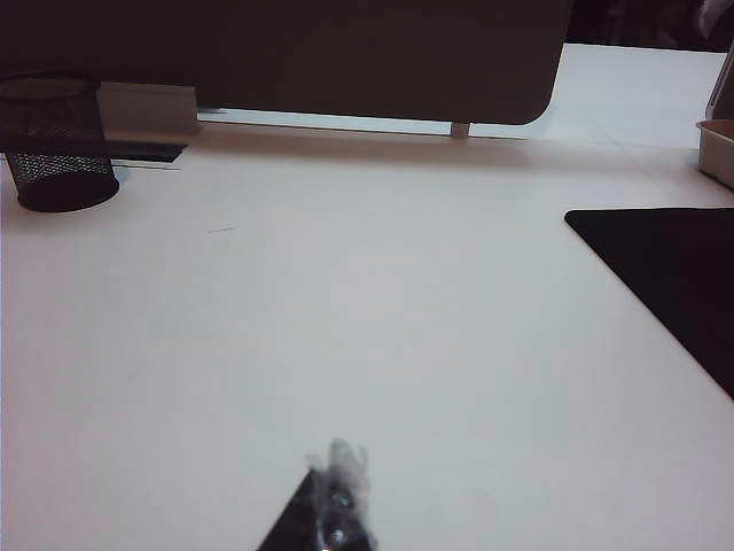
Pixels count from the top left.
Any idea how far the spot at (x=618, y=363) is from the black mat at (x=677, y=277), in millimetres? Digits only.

133

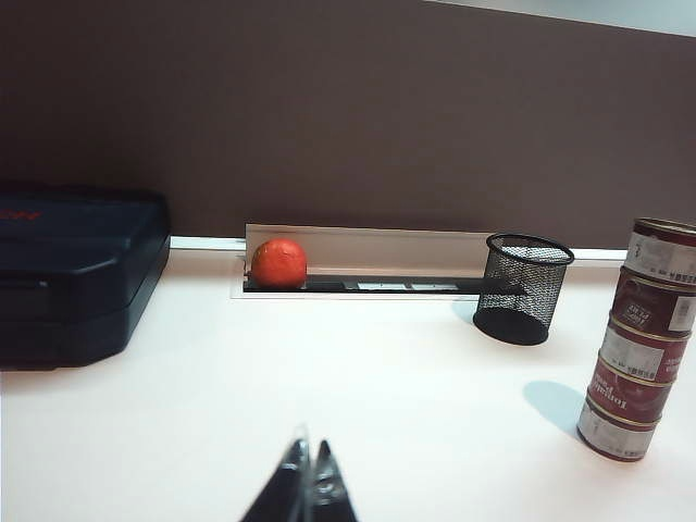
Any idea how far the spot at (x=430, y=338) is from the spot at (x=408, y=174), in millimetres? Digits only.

270

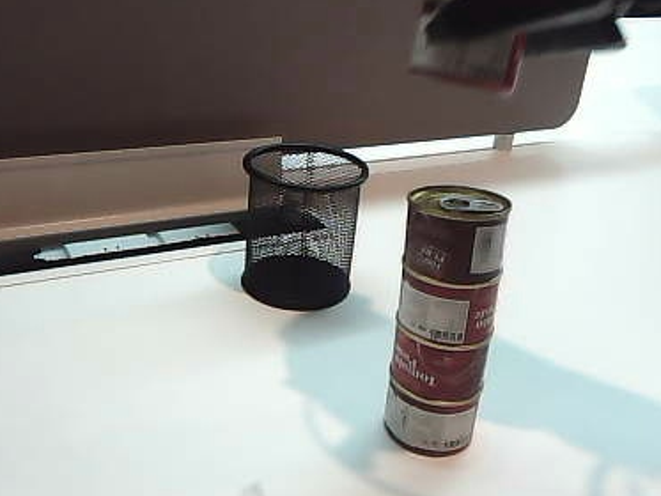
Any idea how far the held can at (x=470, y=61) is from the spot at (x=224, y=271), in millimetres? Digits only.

314

